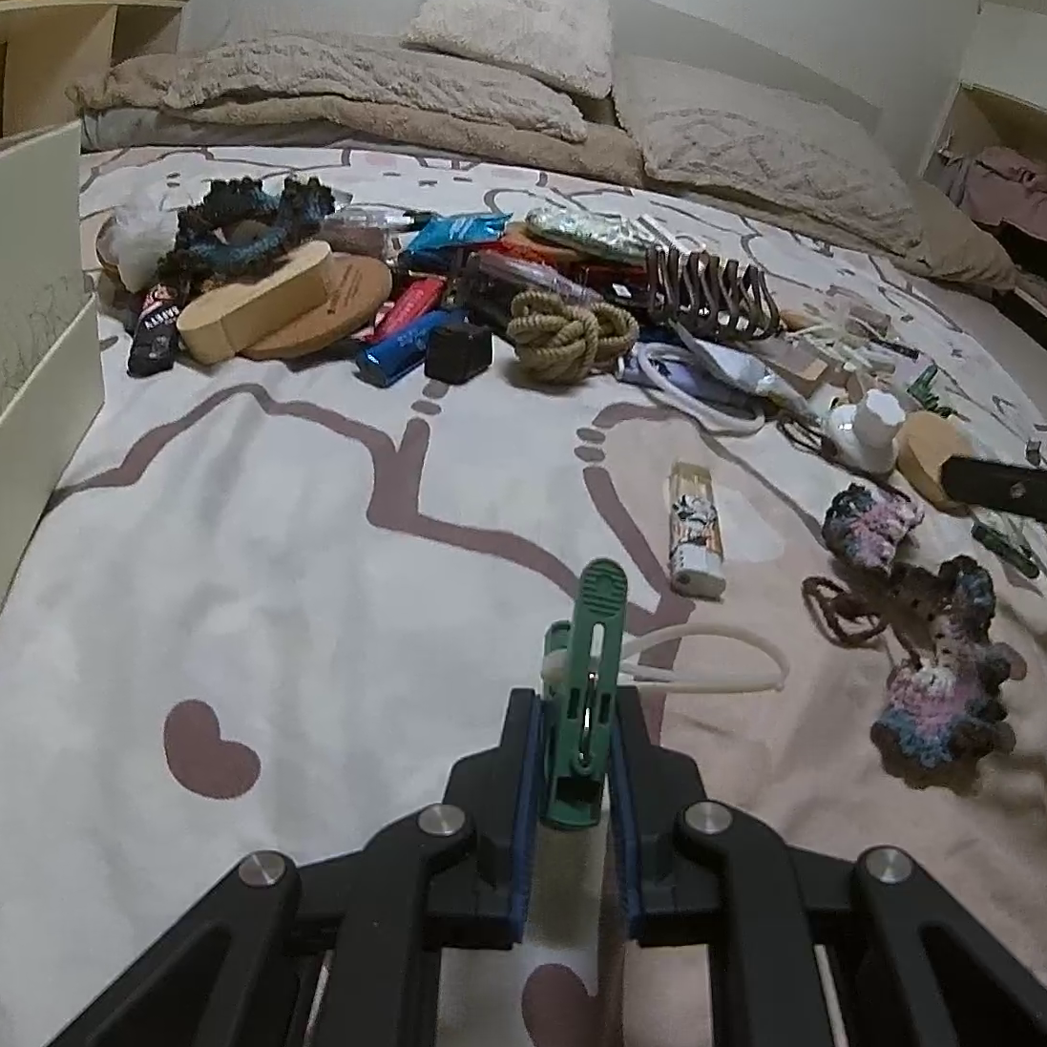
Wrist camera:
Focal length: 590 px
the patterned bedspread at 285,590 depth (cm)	16.1
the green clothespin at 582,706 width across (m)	0.014
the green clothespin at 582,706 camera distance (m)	0.107
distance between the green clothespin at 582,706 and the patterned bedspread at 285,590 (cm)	10.4
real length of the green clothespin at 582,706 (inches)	2.1
